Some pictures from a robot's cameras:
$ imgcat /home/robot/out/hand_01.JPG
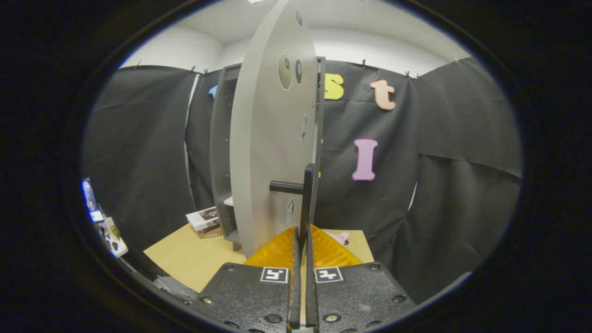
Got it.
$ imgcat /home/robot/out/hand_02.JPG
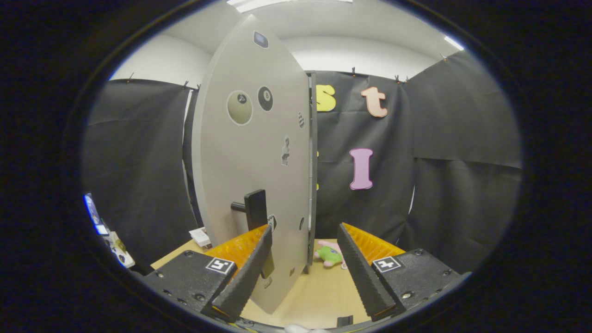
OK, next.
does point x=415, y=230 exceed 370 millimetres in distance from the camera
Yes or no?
yes
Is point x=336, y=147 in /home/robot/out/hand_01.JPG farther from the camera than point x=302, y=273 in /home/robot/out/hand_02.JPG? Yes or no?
yes
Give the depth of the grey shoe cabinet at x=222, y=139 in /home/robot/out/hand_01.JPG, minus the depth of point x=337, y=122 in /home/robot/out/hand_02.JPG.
-440 millimetres
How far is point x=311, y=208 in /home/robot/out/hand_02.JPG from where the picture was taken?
490 millimetres
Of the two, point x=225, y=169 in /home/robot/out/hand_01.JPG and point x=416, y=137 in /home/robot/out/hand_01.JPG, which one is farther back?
point x=416, y=137 in /home/robot/out/hand_01.JPG
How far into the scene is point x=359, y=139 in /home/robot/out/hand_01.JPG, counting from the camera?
928 millimetres
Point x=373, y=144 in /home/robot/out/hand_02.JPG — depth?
946 millimetres
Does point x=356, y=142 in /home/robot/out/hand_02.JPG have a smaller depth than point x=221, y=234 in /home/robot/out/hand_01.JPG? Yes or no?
no
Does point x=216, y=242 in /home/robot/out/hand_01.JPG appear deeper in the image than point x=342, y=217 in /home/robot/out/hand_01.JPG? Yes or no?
no
